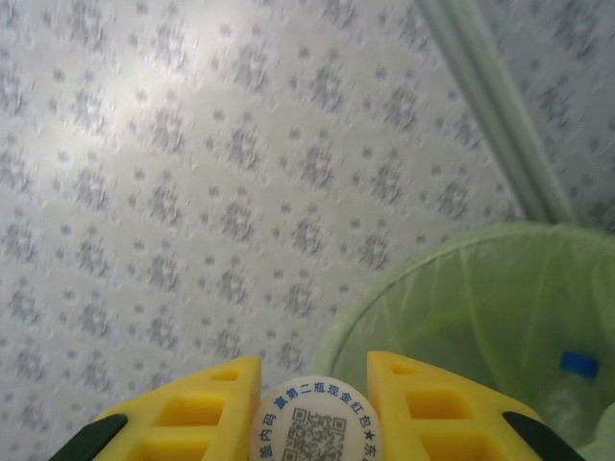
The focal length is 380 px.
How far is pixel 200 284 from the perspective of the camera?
1.562 ft

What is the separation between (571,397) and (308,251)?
0.307 m

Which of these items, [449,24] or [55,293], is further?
[55,293]

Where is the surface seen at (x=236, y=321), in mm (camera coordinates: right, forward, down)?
(-95, 493, 119)

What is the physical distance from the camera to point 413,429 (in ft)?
0.191

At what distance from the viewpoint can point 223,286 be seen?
47.9cm

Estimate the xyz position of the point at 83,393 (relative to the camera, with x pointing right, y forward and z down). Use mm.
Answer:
(-312, 513, 225)

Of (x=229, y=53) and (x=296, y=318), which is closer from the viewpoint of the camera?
(x=229, y=53)

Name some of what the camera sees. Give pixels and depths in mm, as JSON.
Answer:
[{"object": "blue-capped bottle", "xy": [567, 389], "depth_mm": 362}, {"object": "bin", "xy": [452, 289], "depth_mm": 412}]

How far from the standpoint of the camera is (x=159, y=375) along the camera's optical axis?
0.511 metres

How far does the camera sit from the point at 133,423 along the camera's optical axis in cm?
6.2

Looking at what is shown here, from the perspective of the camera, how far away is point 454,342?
0.430 m

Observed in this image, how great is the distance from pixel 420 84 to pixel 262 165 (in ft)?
0.658

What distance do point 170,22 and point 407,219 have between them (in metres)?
0.346

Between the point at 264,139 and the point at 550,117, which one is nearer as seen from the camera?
the point at 550,117

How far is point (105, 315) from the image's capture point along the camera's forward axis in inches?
18.97

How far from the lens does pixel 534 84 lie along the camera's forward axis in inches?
13.80

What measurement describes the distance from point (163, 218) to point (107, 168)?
84 millimetres
